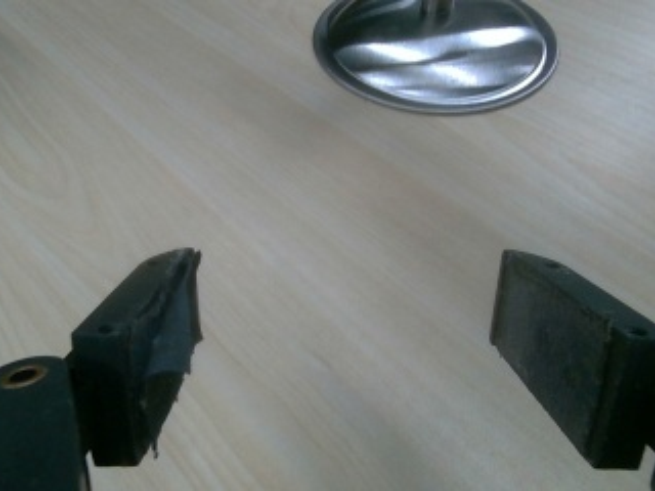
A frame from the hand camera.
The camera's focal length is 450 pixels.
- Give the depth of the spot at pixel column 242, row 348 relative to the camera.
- 0.170m
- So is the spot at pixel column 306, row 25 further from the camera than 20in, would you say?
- No
